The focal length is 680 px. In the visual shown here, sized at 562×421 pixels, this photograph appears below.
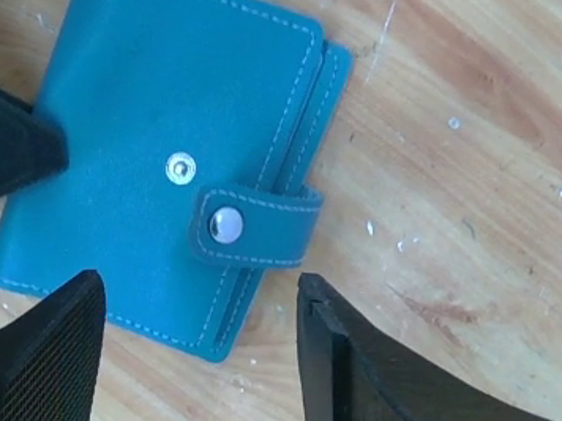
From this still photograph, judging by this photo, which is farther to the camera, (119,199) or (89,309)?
(119,199)

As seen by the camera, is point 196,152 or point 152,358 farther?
point 152,358

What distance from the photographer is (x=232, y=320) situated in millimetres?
206

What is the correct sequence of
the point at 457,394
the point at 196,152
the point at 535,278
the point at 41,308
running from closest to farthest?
the point at 457,394
the point at 41,308
the point at 196,152
the point at 535,278

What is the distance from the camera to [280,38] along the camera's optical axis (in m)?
0.188

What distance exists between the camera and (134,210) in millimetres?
197

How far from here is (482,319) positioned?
21.9 cm

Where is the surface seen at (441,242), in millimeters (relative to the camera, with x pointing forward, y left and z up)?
(214, -49, -10)

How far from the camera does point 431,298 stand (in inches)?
8.56

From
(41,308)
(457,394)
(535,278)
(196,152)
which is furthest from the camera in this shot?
(535,278)

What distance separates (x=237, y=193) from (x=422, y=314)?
0.252 ft

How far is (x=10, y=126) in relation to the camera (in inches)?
6.91

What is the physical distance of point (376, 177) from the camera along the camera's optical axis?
0.210 m

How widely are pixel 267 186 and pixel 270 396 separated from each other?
0.072 metres

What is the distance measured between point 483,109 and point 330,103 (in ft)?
0.155

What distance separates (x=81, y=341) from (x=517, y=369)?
6.03 inches

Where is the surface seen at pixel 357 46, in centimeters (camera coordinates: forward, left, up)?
(20.3, -2.2, 4.9)

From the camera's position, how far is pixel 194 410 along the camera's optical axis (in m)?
0.222

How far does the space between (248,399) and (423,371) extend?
138 millimetres

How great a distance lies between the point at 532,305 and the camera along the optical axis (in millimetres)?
219

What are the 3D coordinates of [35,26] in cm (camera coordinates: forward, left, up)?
(19.9, 7.4, 5.6)

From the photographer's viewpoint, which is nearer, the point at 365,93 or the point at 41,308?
the point at 41,308

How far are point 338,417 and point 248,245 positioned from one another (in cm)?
9.1
